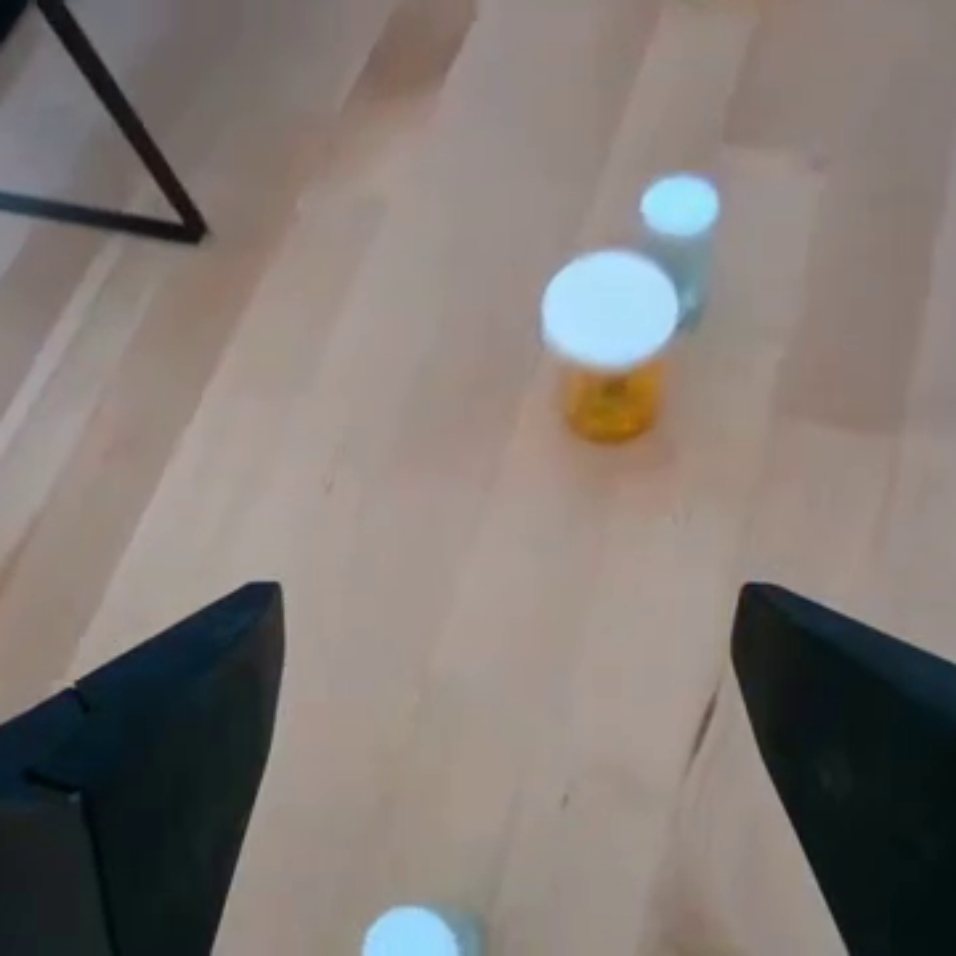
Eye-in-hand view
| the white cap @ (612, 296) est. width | 45 mm |
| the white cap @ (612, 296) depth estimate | 291 mm |
